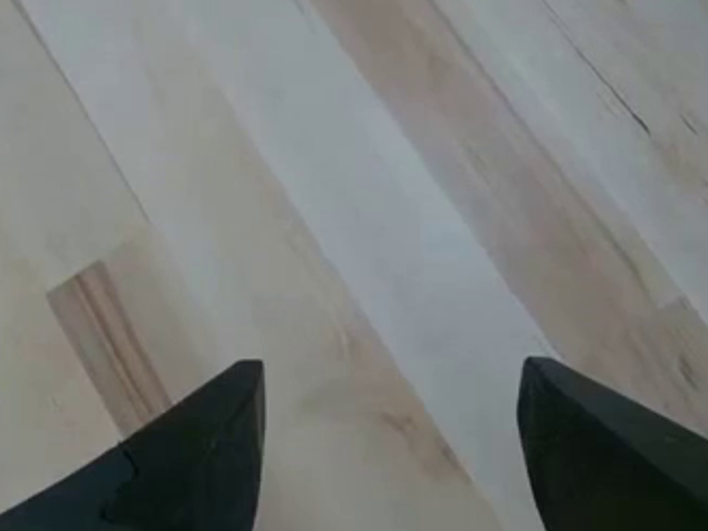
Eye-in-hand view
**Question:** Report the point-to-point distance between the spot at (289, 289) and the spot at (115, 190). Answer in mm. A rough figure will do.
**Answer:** 70 mm

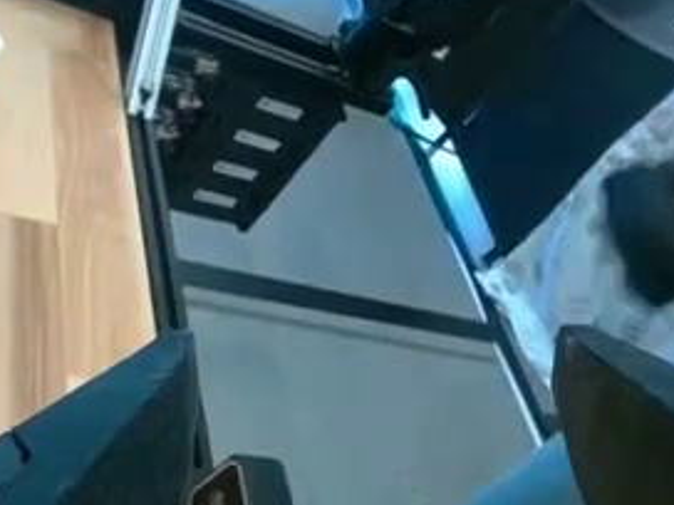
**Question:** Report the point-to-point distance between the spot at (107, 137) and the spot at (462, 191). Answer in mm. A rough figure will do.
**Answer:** 2153 mm

